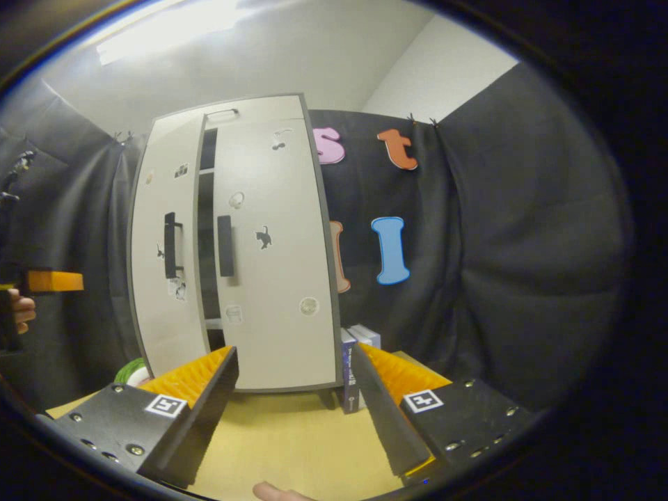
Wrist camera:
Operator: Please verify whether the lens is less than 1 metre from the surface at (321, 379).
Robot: yes
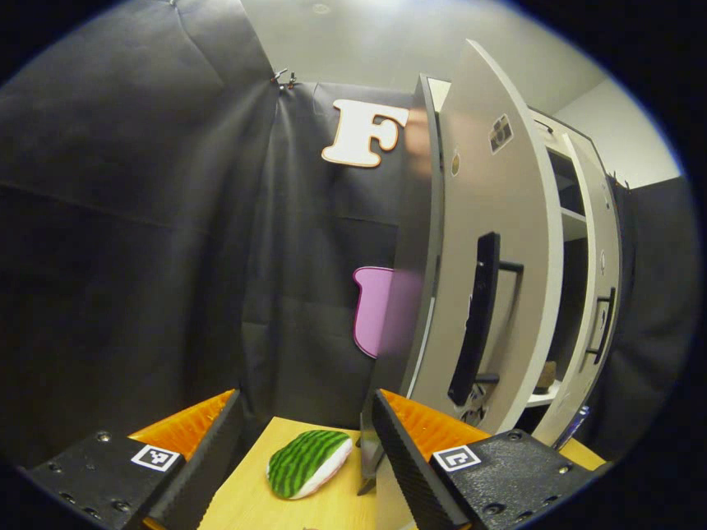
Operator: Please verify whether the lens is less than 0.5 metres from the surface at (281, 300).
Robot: no
